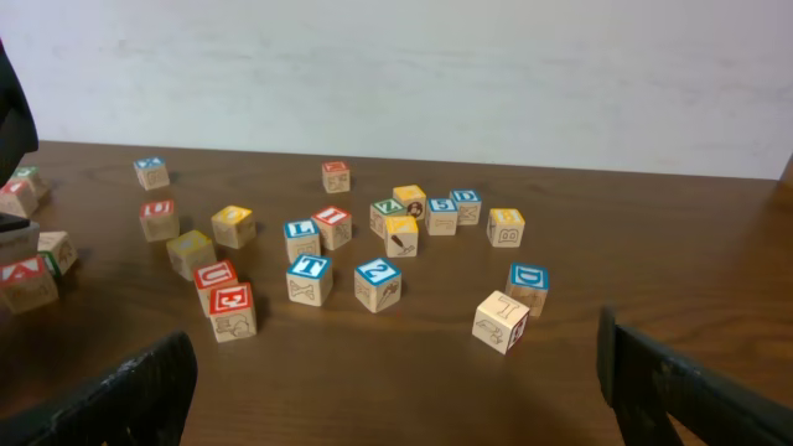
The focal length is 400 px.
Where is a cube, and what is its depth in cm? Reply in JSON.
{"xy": [310, 273], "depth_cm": 33.2}
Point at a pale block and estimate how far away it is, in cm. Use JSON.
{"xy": [232, 221], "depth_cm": 39.8}
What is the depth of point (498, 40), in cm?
53.2
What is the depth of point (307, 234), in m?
0.379
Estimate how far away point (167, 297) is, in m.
0.346
